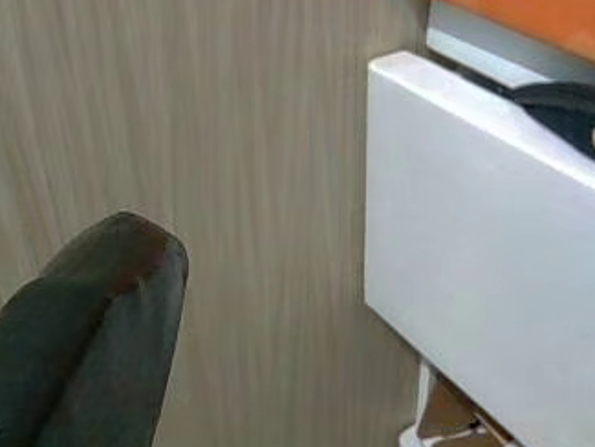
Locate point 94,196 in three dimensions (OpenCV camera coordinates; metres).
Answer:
(-0.086, -0.011, 0.327)

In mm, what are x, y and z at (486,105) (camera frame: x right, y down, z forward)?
(82, -51, 318)

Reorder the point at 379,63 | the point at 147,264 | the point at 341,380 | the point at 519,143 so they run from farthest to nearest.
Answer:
the point at 341,380, the point at 379,63, the point at 519,143, the point at 147,264

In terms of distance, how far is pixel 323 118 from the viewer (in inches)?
14.66

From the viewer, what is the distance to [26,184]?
308 millimetres

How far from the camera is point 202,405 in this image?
0.423m

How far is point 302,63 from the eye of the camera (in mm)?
351

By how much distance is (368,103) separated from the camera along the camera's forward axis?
37.5cm

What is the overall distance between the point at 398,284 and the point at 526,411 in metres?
0.099

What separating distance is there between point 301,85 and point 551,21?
125 mm

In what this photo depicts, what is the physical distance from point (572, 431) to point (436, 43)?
19.2cm

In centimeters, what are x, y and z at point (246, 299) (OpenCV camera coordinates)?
(-2.7, 4.1, 40.5)

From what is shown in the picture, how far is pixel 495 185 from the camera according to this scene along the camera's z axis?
1.022ft

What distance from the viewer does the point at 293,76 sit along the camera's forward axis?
352 millimetres

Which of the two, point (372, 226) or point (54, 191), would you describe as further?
point (372, 226)

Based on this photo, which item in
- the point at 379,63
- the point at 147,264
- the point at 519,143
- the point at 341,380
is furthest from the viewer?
the point at 341,380

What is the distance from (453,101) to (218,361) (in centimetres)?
19.3

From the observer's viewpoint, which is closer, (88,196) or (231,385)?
(88,196)

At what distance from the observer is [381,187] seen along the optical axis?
39.2 cm

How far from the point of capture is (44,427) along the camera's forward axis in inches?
2.47

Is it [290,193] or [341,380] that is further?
[341,380]

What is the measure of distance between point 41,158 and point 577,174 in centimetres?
20.9

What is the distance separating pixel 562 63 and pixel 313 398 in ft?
0.883
